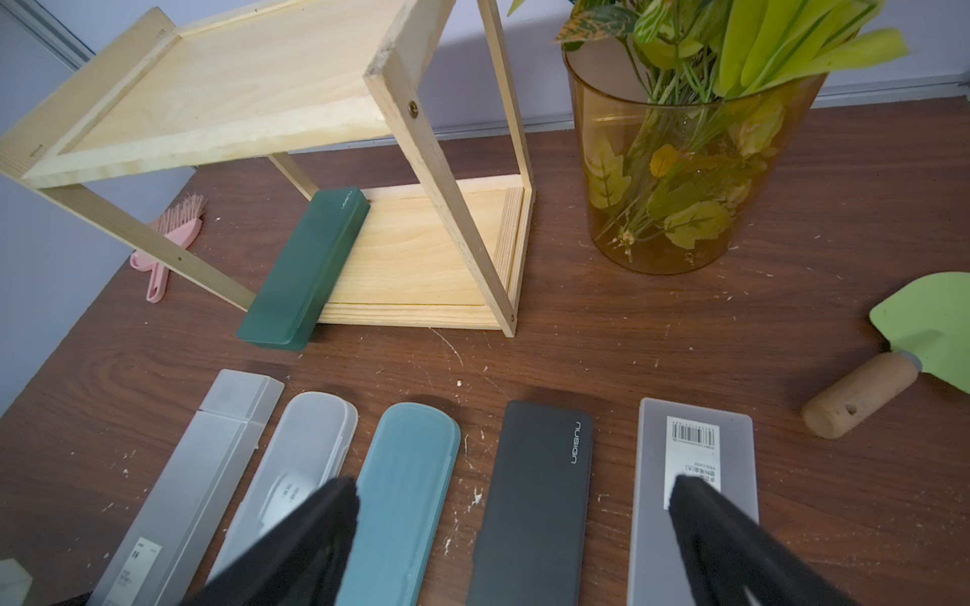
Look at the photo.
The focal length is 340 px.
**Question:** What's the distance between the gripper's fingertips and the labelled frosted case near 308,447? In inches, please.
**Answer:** 11.6 inches.

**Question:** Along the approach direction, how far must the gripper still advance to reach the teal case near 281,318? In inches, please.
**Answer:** 10.2 inches.

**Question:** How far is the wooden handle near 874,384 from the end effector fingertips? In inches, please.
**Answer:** 10.8 inches.

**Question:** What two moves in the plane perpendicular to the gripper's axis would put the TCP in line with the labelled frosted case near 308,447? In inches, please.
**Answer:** Left 7.1 inches; down 6.6 inches.

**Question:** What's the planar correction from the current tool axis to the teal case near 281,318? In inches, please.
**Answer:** Left 9.4 inches; down 3.6 inches.

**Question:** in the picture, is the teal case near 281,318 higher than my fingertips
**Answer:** Yes.

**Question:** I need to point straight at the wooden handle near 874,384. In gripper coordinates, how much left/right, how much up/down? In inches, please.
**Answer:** Right 9.6 inches; down 2.1 inches.

